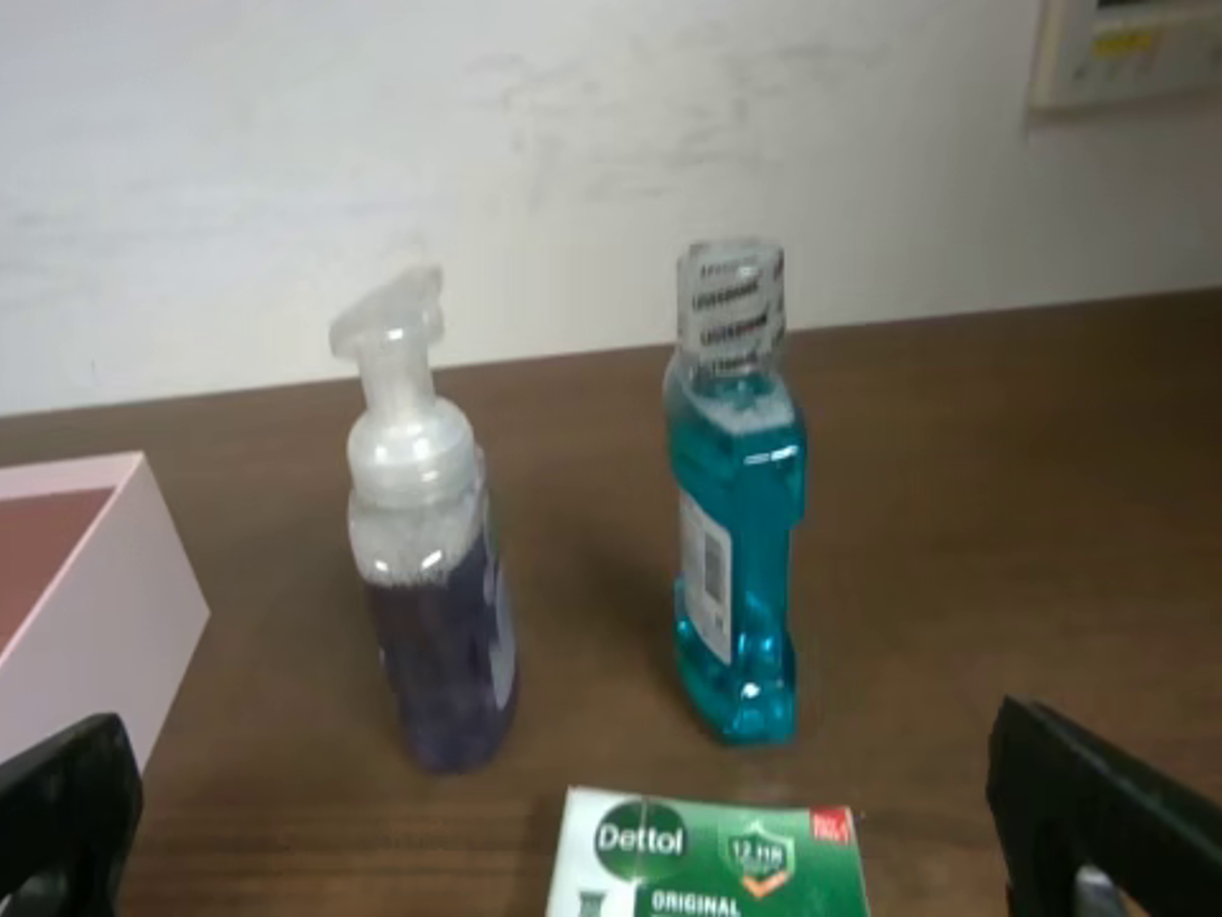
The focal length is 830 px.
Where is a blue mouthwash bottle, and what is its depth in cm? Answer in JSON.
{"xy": [734, 421], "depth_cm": 23.8}
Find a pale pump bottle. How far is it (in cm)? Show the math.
Pixel: (418, 505)
Edges: (350, 536), (487, 510)
Span in the image = sqrt((487 - 350)**2 + (536 - 510)**2) = 139 px
True span ~ 4.5 cm
Distance from the camera = focal length * true span / span in the image = 830 * 4.5 / 139 = 26.9 cm
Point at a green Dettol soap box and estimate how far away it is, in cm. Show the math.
Pixel: (660, 857)
Edges: (558, 852), (856, 852)
Span in the image = 856 - 558 = 298 px
True span ~ 8.5 cm
Distance from the camera = focal length * true span / span in the image = 830 * 8.5 / 298 = 23.7 cm
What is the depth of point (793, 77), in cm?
52.6
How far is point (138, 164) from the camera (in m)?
0.56
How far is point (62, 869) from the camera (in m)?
0.08
